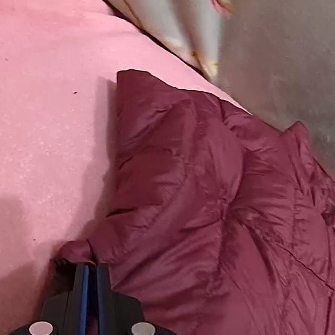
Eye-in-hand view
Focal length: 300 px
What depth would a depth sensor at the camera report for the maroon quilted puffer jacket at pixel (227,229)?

18.8 cm or so.

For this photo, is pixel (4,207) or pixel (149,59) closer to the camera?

Should be pixel (4,207).

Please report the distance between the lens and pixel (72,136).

Depth: 17.2 cm.

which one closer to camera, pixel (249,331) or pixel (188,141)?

Pixel (249,331) is closest.

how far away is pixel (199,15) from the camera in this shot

Roughly 30.5 cm from the viewpoint.

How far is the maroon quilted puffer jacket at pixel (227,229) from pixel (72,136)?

The distance is about 11.4 cm.

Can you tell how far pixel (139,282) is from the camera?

13.0 cm, roughly.

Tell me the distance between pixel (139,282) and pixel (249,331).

Estimated: 7.9 cm.

